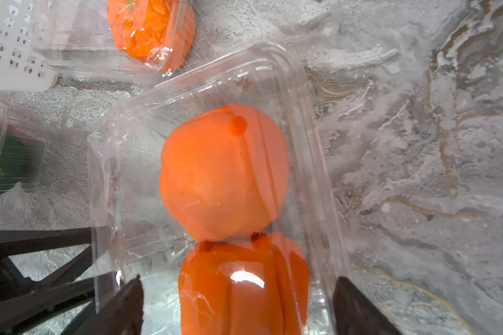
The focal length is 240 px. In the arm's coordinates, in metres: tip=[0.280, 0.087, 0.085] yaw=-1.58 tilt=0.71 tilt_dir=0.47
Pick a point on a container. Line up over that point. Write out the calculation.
Container: at (144, 244)
Where the gripper would land: (248, 280)
Offset right in the image ≈ -0.115 m
Offset up in the image ≈ -0.005 m (measured parallel to the ground, though from here the point appears above the landing spot)
Image right, in the arm's axes = (cos(yaw), sin(yaw)) = (cos(-1.58), sin(-1.58)) = (-0.009, -1.000)
Image up, in the arm's axes = (-sin(yaw), cos(yaw)) = (1.000, -0.009)
Move = offset right · image right + offset up · image up = -0.115 · (-0.009, -1.000) + (-0.005) · (1.000, -0.009) = (-0.004, 0.115) m
New position = tip + move = (0.280, 0.087) + (-0.004, 0.115) = (0.276, 0.202) m
Length of the move = √((-0.004)² + 0.115²) = 0.115 m
Lined up before the move (within 0.02 m)? 0.115 ≥ 0.02, so no
